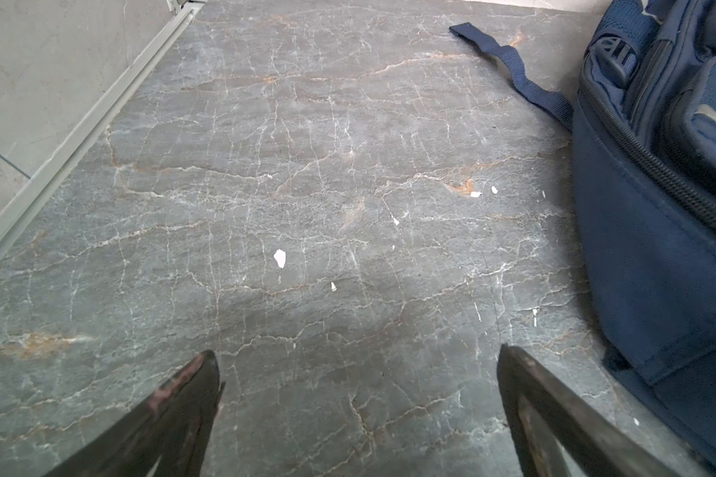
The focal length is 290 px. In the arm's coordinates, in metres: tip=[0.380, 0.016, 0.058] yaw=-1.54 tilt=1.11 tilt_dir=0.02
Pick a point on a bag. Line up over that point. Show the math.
Bag: pixel (669, 117)
Where the gripper would land: (356, 393)
Gap right in the image: about 0.178 m
Gap up in the image: about 0.121 m
Image right, in the arm's axes = (cos(yaw), sin(yaw)) = (cos(-1.54), sin(-1.54)) = (0.031, -1.000)
Image up, in the arm's axes = (-sin(yaw), cos(yaw)) = (1.000, 0.031)
Move = gap right * image right + gap up * image up = 0.178 * (0.031, -1.000) + 0.121 * (1.000, 0.031) = (0.127, -0.174) m
Target = tip + move = (0.380, 0.016) + (0.127, -0.174) = (0.507, -0.158) m
Length of the move = sqrt(0.127^2 + (-0.174)^2) = 0.215 m
Already lined up (within 0.02 m)? 0.215 >= 0.02, so no
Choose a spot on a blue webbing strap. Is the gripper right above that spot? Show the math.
Blue webbing strap: pixel (550, 100)
Where the gripper would land: (356, 393)
Gap right in the image: about 0.161 m
Gap up in the image: about 0.193 m
Image right, in the arm's axes = (cos(yaw), sin(yaw)) = (cos(-1.54), sin(-1.54)) = (0.031, -1.000)
Image up, in the arm's axes = (-sin(yaw), cos(yaw)) = (1.000, 0.031)
Move = gap right * image right + gap up * image up = 0.161 * (0.031, -1.000) + 0.193 * (1.000, 0.031) = (0.198, -0.155) m
Target = tip + move = (0.380, 0.016) + (0.198, -0.155) = (0.578, -0.139) m
Length of the move = sqrt(0.198^2 + (-0.155)^2) = 0.251 m
Lined up (within 0.02 m)? 0.251 >= 0.02, so no
